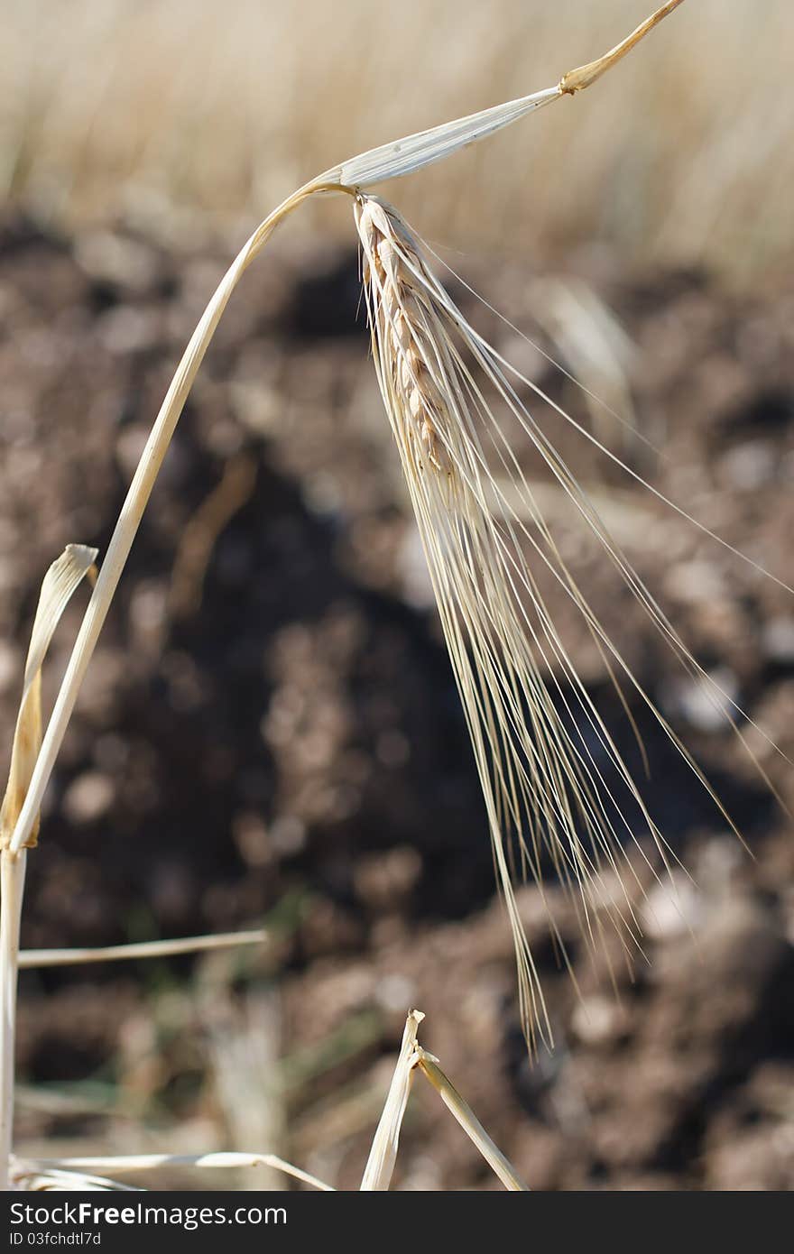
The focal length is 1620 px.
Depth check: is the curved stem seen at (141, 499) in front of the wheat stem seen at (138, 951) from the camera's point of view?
yes

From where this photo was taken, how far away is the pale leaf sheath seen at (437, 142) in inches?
13.8

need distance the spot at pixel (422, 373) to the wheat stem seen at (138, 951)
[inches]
7.0

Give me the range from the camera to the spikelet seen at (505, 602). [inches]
14.1

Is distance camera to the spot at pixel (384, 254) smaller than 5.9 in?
no

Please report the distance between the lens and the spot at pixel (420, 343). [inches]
14.0

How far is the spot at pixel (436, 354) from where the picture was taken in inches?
14.0

